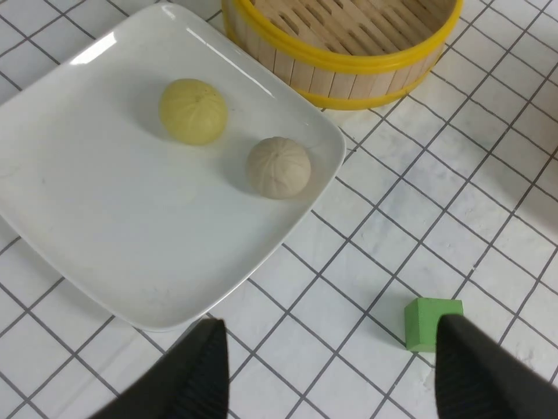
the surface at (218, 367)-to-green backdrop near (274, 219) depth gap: not in the image
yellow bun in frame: yes
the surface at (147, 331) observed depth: 39 centimetres
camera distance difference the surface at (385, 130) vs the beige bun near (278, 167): 8 centimetres
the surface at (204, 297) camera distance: 39 centimetres
